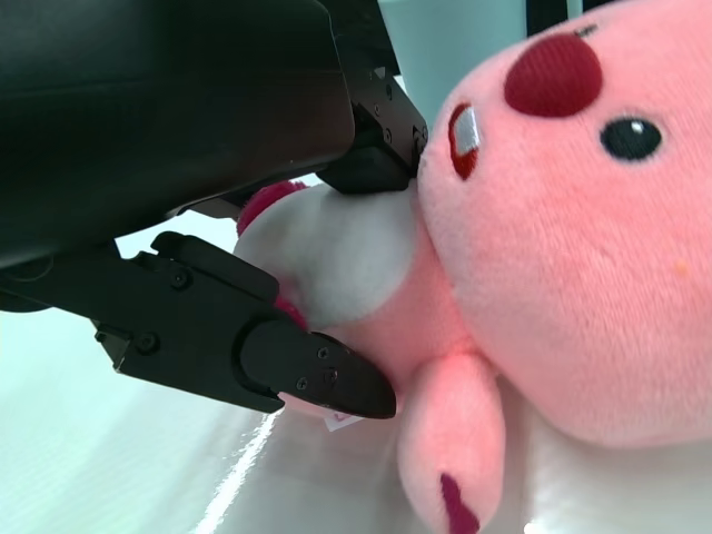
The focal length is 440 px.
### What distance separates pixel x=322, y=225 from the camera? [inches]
roughly 4.8 inches

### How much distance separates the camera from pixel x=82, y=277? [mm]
roughly 71 millimeters

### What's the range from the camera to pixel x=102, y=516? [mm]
roughly 148 millimeters

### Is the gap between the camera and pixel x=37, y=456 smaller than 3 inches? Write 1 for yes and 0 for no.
0

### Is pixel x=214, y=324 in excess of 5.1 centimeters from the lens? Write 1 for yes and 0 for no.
1

